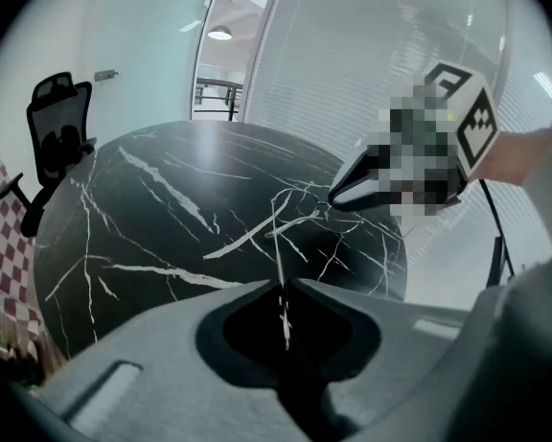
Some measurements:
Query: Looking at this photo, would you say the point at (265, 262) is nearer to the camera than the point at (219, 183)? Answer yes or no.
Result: yes
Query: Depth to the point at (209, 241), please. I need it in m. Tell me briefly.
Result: 0.148 m, roughly.
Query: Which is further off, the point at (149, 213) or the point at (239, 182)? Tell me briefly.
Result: The point at (239, 182) is further.
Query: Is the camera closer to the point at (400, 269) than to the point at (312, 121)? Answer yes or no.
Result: yes
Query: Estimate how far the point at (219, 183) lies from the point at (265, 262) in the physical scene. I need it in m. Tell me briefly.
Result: Straight line: 0.149 m.
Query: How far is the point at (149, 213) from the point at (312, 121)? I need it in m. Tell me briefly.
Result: It comes to 0.706 m.
